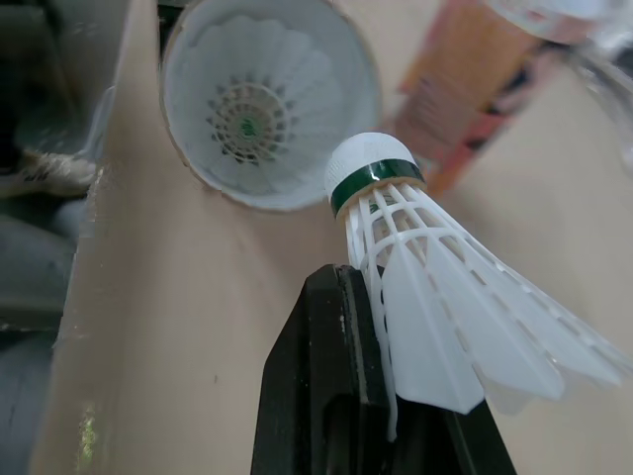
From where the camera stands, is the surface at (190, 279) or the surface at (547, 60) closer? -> surface at (547, 60)
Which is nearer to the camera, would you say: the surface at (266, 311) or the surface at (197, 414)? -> surface at (197, 414)
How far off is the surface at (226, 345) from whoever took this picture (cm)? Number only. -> 19.7
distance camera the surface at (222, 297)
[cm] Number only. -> 20.9
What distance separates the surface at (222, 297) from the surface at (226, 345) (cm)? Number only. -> 2.6
